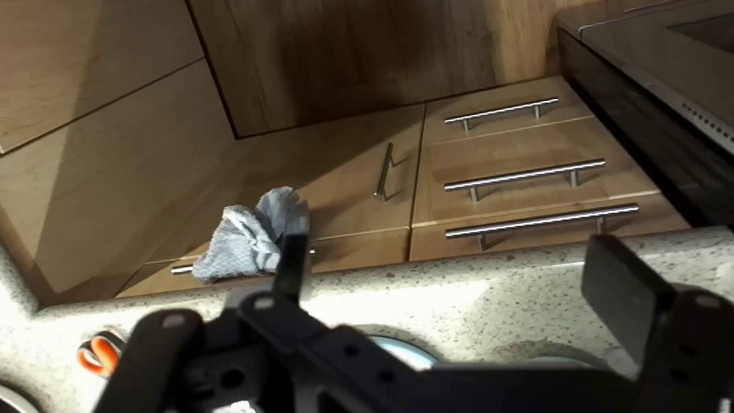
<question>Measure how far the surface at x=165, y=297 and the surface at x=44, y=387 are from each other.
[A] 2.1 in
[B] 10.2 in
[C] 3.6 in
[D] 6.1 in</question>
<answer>B</answer>
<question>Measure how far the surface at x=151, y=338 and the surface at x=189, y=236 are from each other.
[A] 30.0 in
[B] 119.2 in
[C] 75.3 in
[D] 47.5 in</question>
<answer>A</answer>
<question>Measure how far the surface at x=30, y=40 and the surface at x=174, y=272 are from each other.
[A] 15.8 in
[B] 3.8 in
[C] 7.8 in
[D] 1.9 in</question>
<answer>A</answer>
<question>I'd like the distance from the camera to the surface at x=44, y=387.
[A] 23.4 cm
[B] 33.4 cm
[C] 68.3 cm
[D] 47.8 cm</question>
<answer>C</answer>
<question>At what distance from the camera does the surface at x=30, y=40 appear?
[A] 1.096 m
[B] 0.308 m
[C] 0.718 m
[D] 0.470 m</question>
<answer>C</answer>
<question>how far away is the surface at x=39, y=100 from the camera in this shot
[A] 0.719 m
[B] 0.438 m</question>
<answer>A</answer>
